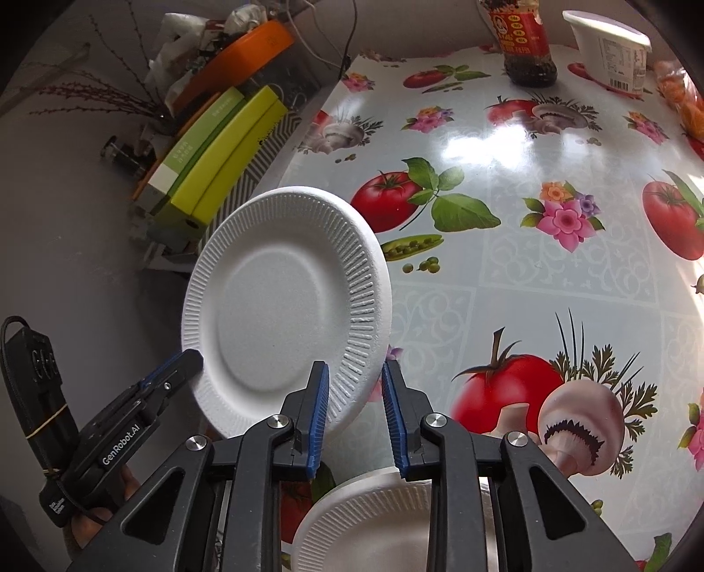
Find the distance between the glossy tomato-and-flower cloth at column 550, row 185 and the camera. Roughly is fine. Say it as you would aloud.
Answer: five inches
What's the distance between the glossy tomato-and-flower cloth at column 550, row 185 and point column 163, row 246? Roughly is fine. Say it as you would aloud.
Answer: thirty-three inches
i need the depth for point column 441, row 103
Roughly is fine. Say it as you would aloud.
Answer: nine inches
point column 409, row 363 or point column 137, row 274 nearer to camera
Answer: point column 409, row 363
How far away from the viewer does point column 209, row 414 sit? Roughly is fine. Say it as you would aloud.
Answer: six inches
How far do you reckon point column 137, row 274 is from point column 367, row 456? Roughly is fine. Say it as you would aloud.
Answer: thirty-eight inches
